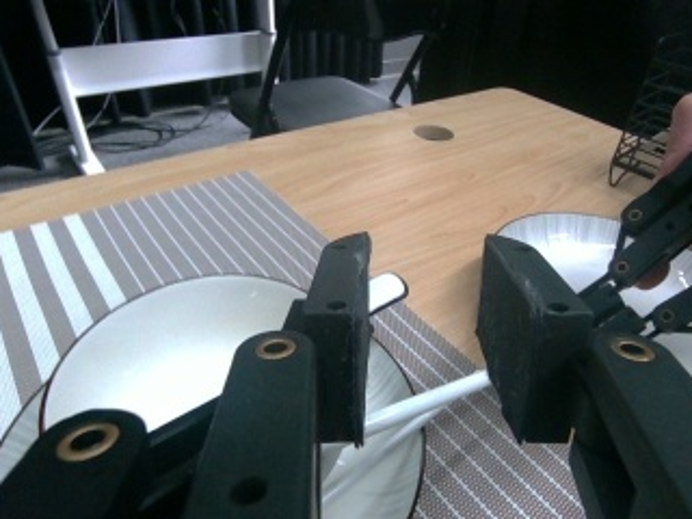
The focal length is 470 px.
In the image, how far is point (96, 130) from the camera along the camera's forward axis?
6.496 ft

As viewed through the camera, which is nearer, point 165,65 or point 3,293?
point 3,293

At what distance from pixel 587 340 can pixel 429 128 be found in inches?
21.71

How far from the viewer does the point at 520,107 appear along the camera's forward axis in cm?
67.0

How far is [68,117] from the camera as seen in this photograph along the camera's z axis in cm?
162.4

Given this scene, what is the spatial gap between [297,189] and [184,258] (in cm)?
13.4

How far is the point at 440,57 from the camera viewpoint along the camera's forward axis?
157.7 cm

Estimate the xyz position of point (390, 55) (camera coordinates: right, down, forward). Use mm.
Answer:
(263, -1198, 2736)

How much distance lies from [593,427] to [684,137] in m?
0.176

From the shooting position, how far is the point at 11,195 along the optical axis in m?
0.419

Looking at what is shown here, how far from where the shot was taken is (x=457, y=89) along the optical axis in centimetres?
159.3

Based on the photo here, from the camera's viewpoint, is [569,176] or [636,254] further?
[569,176]

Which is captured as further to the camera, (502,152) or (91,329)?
(502,152)

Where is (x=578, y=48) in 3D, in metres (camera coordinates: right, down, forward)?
(0.722, -0.656, 1.400)

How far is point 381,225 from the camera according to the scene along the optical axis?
405 millimetres

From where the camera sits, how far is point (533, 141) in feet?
1.874

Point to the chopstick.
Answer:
(431,403)

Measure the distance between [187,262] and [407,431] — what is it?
215mm
